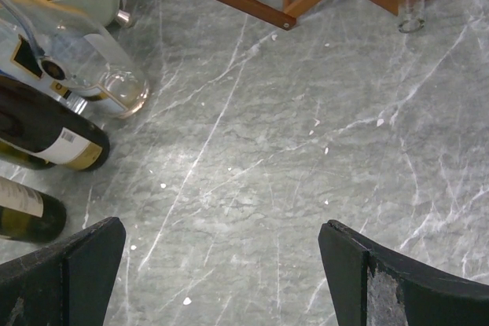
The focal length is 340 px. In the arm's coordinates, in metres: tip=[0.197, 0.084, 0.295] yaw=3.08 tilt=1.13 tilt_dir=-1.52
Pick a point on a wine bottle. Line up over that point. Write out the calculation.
Wine bottle: pixel (82, 57)
Going straight down, the gripper lands at: (283, 255)
Error right in the image ≈ -0.216 m
Error up in the image ≈ 0.226 m
Image right, in the arm's axes = (cos(yaw), sin(yaw)) = (cos(3.08), sin(3.08)) = (-0.998, 0.062)
Image up, in the arm's axes = (-sin(yaw), cos(yaw)) = (-0.062, -0.998)
Move = error right × image right + error up × image up = -0.216 × (-0.998, 0.062) + 0.226 × (-0.062, -0.998) = (0.202, -0.239) m
Target = tip + move = (0.197, 0.084) + (0.202, -0.239) = (0.399, -0.155) m
Length of the move = √(0.202² + (-0.239)²) = 0.313 m
Lined up already (within 0.02 m)? 0.313 ≥ 0.02, so no
